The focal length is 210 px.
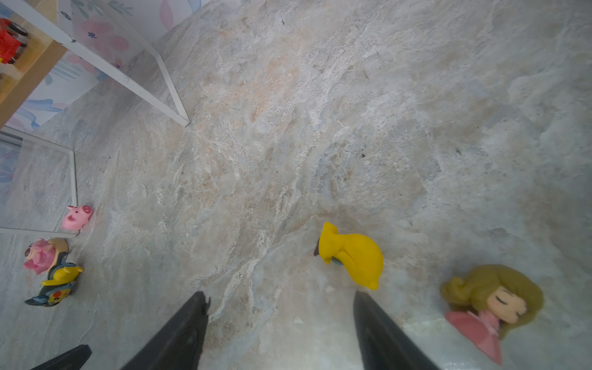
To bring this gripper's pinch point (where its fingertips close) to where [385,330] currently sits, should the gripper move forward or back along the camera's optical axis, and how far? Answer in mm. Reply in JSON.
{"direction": "back", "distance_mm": 27}

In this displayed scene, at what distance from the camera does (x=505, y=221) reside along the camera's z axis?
0.528ft

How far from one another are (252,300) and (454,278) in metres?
0.179

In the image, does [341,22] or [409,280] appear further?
[341,22]

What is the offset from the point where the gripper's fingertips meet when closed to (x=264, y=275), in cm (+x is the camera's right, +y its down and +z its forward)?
(-1.6, 4.2, 13.0)

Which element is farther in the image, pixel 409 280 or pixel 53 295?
pixel 53 295

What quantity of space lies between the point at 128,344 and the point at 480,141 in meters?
0.447

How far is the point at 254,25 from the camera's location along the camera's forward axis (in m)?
0.334

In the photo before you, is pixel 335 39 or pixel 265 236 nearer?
pixel 265 236

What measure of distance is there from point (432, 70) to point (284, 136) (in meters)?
0.167

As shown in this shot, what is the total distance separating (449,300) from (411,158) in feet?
0.369

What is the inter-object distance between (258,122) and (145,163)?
8.48 inches

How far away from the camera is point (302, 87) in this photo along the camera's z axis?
10.51 inches

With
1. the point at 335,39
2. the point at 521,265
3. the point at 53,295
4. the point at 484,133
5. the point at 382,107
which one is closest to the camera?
the point at 521,265

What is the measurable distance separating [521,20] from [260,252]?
12.86 inches

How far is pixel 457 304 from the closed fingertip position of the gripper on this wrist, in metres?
0.137

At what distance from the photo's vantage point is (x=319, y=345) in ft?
0.617

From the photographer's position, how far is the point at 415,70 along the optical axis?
8.55 inches

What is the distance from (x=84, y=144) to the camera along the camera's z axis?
1.479 feet

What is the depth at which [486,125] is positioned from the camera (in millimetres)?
181

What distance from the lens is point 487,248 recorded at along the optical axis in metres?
0.161

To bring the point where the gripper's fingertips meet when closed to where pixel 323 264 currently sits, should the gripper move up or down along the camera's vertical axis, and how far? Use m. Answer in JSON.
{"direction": "down", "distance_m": 0.023}

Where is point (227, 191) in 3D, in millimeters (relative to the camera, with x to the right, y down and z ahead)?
(-69, 9, 272)

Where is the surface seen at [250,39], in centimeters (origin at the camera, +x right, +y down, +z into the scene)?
(-4.6, -21.6, 32.9)

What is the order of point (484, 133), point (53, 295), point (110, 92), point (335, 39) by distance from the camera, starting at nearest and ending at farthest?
1. point (484, 133)
2. point (335, 39)
3. point (53, 295)
4. point (110, 92)

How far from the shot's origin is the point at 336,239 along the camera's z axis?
16.9cm

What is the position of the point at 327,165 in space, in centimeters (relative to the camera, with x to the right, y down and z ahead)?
(5.2, -2.0, 22.8)
